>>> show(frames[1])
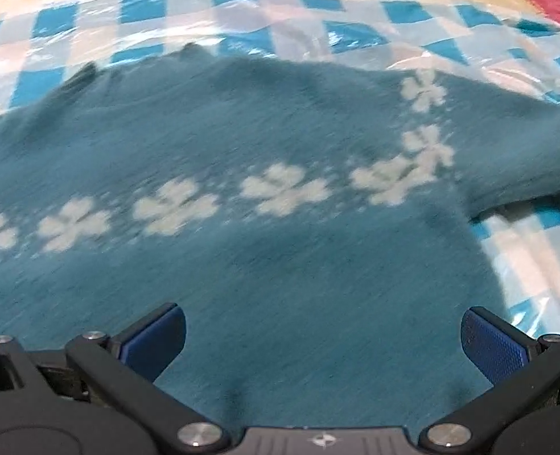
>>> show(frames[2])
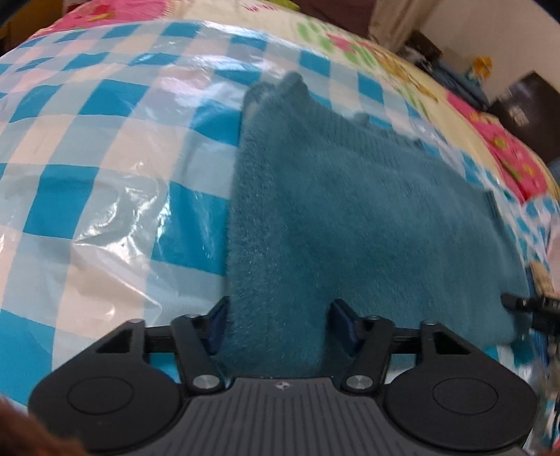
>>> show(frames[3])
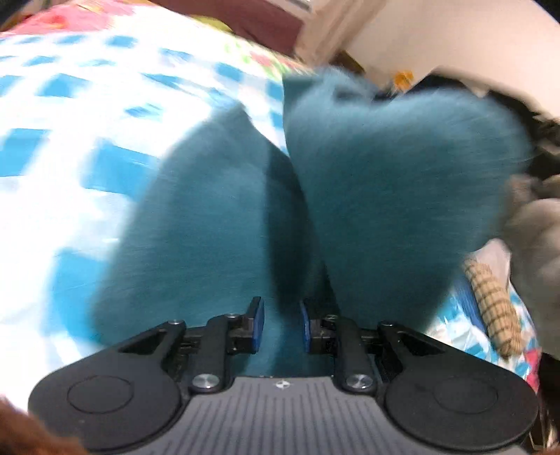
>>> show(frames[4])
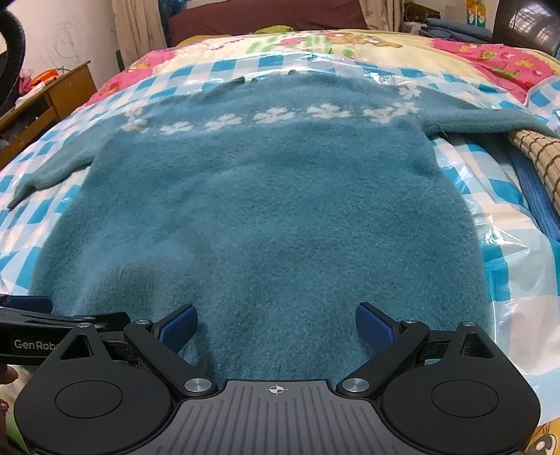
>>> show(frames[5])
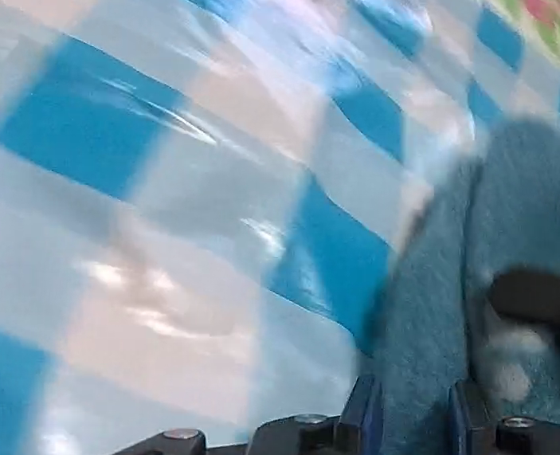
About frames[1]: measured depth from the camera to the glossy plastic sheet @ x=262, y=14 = 42 cm
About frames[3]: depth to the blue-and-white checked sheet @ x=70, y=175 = 14 cm
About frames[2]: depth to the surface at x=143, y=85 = 20 cm
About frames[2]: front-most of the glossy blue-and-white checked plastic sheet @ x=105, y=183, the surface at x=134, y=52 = The glossy blue-and-white checked plastic sheet @ x=105, y=183
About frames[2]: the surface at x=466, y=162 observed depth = 48 cm
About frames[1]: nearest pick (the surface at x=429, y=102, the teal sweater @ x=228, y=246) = The teal sweater @ x=228, y=246
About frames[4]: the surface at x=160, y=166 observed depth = 29 cm
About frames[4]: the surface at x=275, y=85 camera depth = 42 cm
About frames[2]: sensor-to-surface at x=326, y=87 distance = 34 cm
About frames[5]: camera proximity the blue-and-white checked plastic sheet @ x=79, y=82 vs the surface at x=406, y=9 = The blue-and-white checked plastic sheet @ x=79, y=82
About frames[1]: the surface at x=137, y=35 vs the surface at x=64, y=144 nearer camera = The surface at x=64, y=144
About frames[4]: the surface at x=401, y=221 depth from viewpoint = 19 cm
